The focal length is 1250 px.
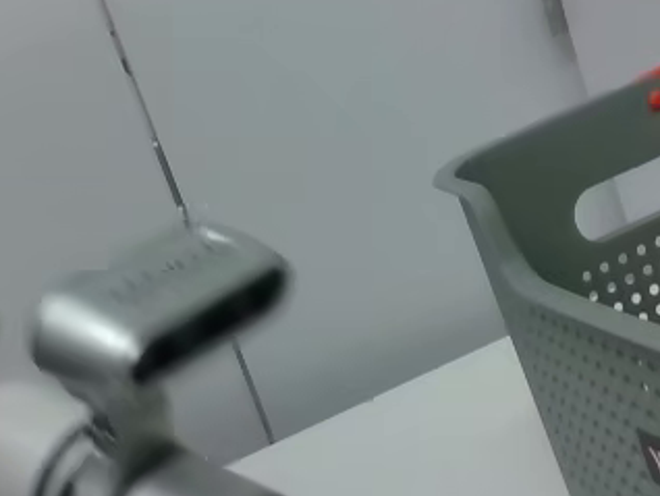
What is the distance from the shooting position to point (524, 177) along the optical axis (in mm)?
585

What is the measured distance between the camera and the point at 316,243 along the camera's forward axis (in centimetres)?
92.8

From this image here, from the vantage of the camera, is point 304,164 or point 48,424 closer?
point 48,424

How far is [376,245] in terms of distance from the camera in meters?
0.938

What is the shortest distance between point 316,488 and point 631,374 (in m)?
0.375

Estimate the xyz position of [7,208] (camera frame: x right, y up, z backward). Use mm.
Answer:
(-227, 28, -874)

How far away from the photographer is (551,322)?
48.9 centimetres

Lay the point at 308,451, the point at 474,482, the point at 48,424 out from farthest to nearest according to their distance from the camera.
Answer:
1. the point at 308,451
2. the point at 474,482
3. the point at 48,424

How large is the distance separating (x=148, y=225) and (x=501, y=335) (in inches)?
11.17

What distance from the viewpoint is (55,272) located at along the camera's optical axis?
0.892 metres

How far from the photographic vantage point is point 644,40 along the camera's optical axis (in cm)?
84.1

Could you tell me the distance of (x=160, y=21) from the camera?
86.7 cm

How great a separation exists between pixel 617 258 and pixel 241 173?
361mm

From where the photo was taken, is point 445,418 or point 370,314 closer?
point 445,418

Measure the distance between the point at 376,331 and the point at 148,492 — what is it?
18.53 inches

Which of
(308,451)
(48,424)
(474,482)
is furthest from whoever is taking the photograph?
(308,451)

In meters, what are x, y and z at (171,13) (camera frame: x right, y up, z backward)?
(-0.110, 0.163, -0.867)

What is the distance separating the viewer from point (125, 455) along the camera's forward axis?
1.643 feet

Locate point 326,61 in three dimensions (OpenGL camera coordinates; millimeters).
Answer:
(-2, 134, -898)

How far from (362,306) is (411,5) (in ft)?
0.735

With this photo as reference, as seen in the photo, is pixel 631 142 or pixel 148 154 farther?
pixel 148 154

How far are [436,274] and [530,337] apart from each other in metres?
0.432

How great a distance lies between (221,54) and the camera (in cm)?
88.2
